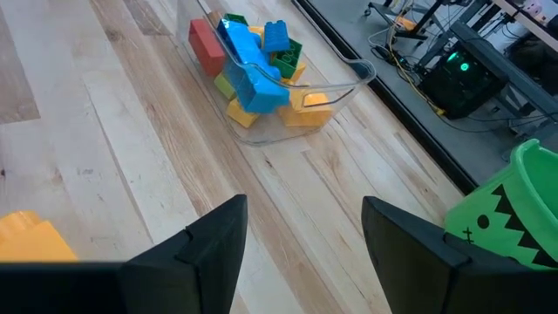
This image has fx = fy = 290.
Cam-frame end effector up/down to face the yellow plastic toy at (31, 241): Down
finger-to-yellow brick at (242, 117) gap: 24.7 cm
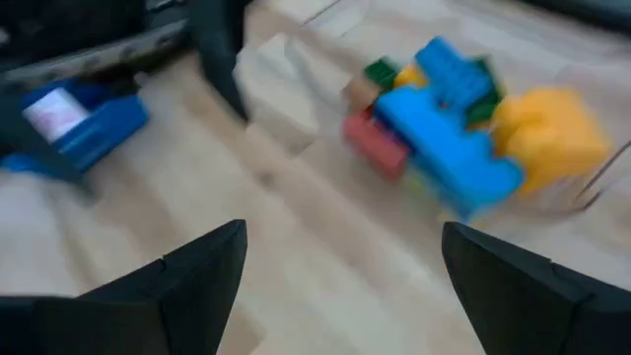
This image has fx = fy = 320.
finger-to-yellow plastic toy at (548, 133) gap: 22.0 cm
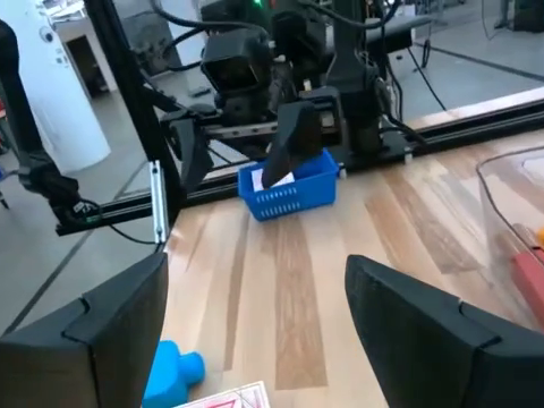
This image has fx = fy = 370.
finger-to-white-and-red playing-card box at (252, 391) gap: 24.8 cm
